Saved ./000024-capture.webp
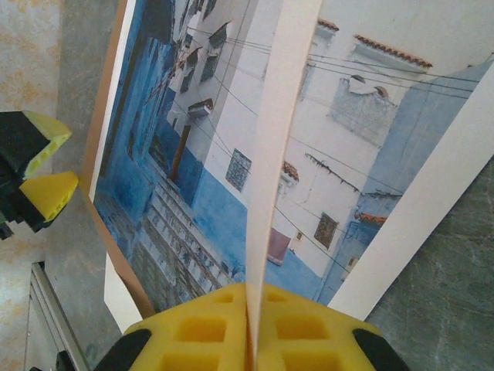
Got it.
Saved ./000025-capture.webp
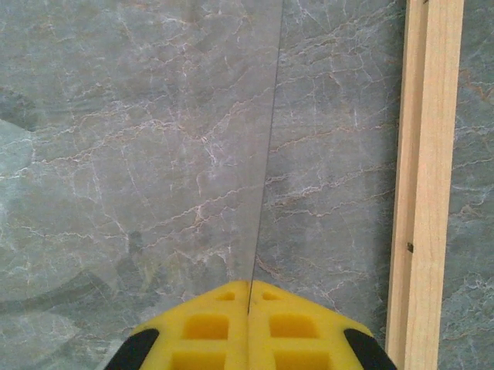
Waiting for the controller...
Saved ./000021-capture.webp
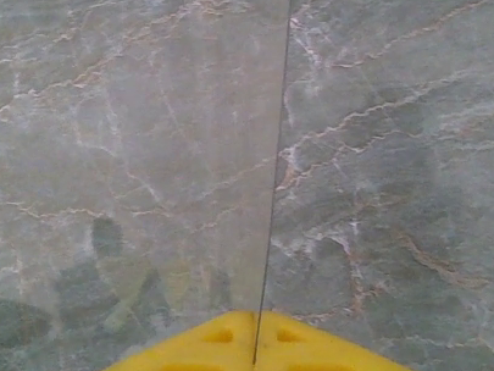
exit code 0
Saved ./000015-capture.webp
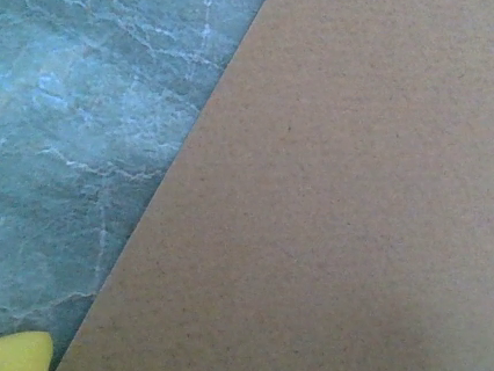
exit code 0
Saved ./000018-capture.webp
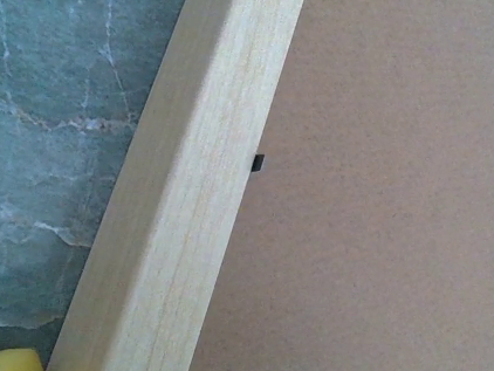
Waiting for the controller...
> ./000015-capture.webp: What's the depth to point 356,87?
116 mm
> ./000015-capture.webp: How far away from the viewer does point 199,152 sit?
105 mm
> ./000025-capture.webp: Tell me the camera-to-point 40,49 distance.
192 mm
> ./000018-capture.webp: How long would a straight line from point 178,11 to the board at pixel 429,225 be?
131 mm
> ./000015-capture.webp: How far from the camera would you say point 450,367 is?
120 mm
